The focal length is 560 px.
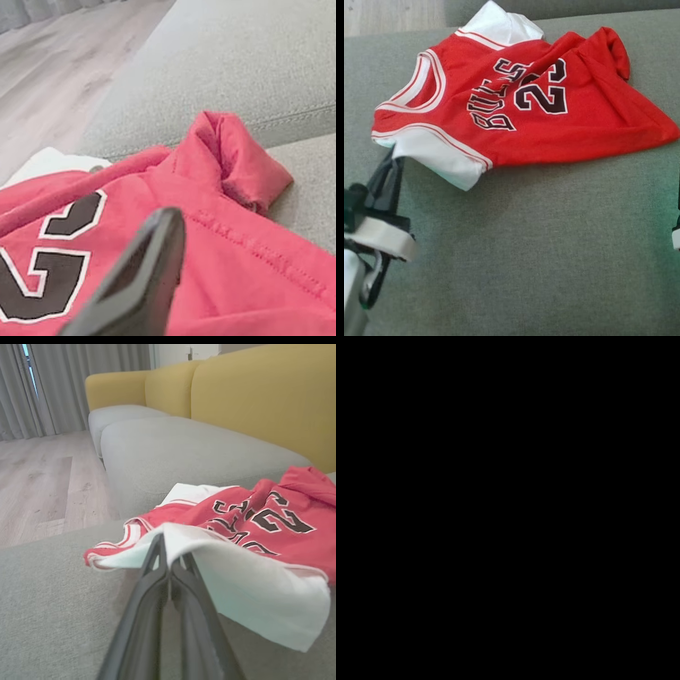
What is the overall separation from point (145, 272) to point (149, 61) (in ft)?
2.256

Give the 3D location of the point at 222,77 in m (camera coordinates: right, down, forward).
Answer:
(0.060, -0.099, 0.614)

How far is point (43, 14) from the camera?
3828 millimetres

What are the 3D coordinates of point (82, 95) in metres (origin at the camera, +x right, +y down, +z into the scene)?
(-0.283, -0.250, 2.052)

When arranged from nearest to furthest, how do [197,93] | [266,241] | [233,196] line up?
[266,241] < [233,196] < [197,93]

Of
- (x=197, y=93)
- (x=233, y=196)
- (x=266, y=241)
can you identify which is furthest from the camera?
(x=197, y=93)

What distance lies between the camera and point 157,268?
0.095 meters

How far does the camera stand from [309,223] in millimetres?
283

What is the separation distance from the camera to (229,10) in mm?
827

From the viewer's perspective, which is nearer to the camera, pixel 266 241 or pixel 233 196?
pixel 266 241

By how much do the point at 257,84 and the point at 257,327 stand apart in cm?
40.7

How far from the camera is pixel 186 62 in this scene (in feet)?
2.250

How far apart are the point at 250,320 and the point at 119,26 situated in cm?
281.5

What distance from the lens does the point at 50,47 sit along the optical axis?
2948mm

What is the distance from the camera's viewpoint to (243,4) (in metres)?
0.823

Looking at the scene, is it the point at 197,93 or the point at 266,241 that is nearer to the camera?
the point at 266,241

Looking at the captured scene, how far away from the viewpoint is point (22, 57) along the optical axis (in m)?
2.943

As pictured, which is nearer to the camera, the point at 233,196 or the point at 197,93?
the point at 233,196

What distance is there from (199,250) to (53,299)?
8.5cm

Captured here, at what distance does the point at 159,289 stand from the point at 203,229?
0.574ft

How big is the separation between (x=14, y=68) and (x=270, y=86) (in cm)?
240.0

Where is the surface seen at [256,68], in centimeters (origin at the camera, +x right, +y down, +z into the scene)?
(9.5, -10.8, 60.0)

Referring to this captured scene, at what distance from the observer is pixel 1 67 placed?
289.0 centimetres
